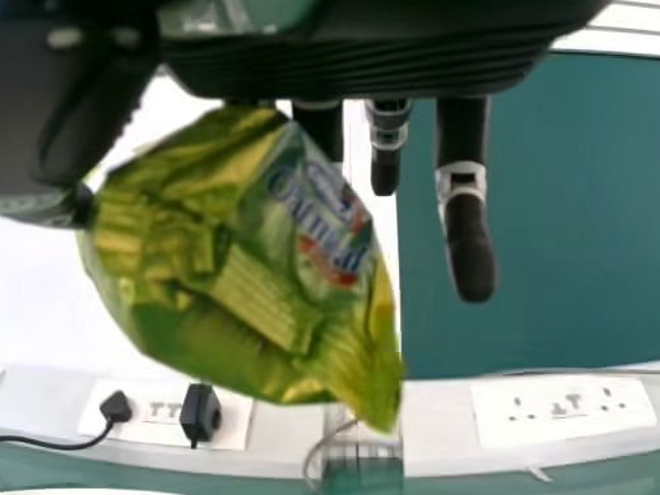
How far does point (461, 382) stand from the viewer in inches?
22.20

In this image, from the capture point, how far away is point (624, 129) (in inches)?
24.15

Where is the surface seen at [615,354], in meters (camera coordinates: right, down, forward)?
(0.369, 0.142, 0.565)

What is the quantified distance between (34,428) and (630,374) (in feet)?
2.49

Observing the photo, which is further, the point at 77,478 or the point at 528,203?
the point at 528,203

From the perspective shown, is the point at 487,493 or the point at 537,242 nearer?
the point at 487,493

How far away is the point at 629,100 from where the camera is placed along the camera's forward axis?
61.7 centimetres

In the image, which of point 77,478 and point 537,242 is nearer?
point 77,478

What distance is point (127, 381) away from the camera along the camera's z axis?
1.991ft

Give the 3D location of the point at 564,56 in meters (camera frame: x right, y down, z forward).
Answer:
(0.342, -0.278, 0.632)

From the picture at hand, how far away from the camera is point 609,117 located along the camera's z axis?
0.62m

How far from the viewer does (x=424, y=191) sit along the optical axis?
25.31 inches

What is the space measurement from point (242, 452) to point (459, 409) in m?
0.25

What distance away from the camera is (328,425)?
1.845 feet

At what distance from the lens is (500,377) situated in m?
0.56

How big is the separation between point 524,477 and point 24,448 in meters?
0.58

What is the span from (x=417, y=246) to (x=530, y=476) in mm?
315
